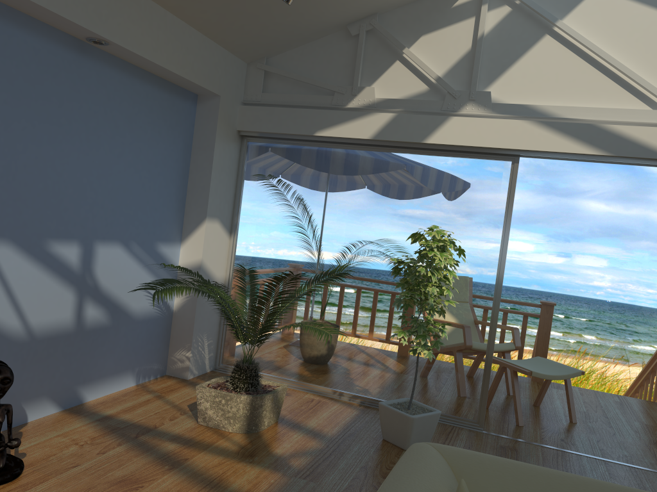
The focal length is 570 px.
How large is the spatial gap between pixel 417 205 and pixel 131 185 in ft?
6.67

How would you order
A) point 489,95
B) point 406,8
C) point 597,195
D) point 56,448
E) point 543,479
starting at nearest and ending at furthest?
point 543,479 < point 56,448 < point 489,95 < point 406,8 < point 597,195

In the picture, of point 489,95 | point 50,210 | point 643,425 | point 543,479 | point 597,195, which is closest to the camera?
point 543,479

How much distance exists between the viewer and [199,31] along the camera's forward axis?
3.95 m

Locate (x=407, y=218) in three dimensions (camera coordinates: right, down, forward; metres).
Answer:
(0.60, -0.20, 4.27)

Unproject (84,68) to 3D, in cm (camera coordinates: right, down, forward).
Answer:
(-141, -103, 329)

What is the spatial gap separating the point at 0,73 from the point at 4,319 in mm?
1257

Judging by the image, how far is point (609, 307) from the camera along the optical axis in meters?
9.72

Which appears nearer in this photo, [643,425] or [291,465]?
[291,465]

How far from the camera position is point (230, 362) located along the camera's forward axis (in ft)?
15.6

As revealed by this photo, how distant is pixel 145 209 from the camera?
3.98m

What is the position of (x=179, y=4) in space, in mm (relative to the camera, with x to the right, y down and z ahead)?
(-937, -1518, 3576)

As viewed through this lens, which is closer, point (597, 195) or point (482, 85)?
point (482, 85)

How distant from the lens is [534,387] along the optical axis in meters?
5.52

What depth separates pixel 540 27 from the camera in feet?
13.0

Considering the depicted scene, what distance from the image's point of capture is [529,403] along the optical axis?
4.93 metres

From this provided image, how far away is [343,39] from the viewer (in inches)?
174

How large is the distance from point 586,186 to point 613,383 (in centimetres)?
340

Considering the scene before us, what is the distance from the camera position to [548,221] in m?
10.0

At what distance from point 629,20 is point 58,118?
363 cm

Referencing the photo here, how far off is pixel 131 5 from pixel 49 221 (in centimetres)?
134

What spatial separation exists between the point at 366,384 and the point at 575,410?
1719mm

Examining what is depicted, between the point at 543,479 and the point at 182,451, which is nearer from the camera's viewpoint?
the point at 543,479
